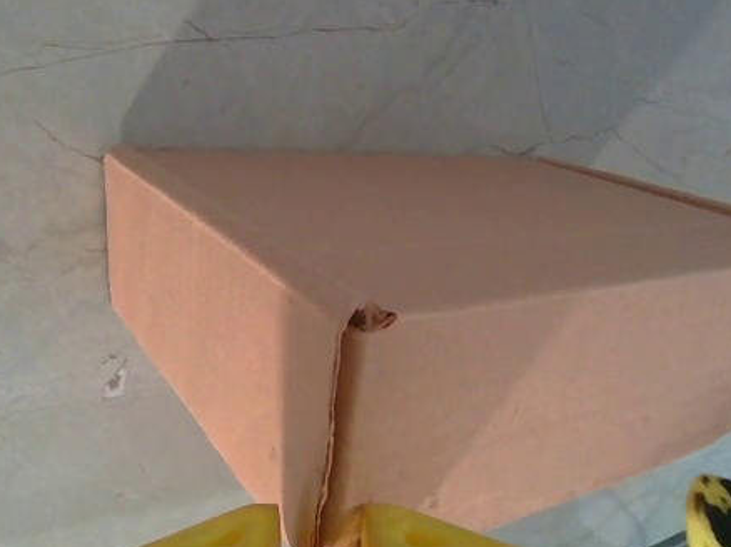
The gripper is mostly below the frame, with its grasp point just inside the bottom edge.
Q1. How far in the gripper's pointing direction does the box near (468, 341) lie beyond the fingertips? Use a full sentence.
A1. The gripper's remaining advance to be level with the box near (468, 341) is 9 millimeters.

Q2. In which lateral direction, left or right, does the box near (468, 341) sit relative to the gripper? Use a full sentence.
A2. Relative to the end effector, the box near (468, 341) falls on the right.

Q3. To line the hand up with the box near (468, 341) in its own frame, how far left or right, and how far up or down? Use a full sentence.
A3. The alignment correction needed for the box near (468, 341) in the gripper's frame is 20 millimeters to the right and 28 millimeters up.

